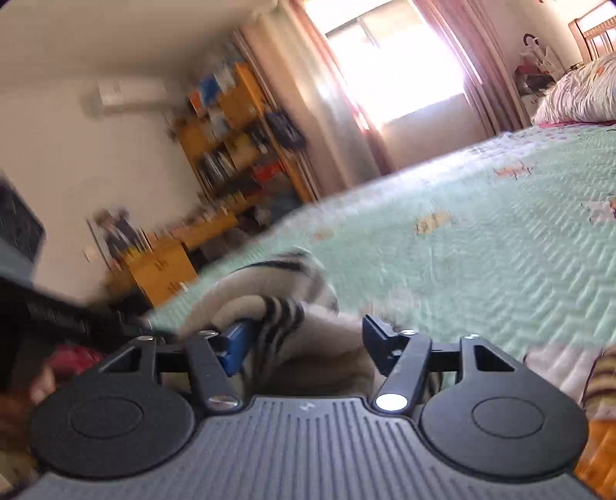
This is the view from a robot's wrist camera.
Q: Find the distance between the spot at (148, 223) and the camera.
A: 14 ft
B: 7 ft
C: 3 ft
A: B
Q: Determine whether the yellow bookshelf @ (236, 155) is located at a distance greater than 4 ft from the camera.
A: No
B: Yes
A: B
Q: What's the difference between how far the spot at (375, 102) is and how far the spot at (506, 72) is from the camera (feet)?
A: 2 ft
Q: From where the camera sits, does the spot at (298, 114) lie nearer than the spot at (422, 475)?
A: No
B: Yes
A: A
Q: The spot at (268, 178) is how far from the camera?
A: 77 ft
B: 36 ft
C: 8 ft
D: 17 ft
A: C
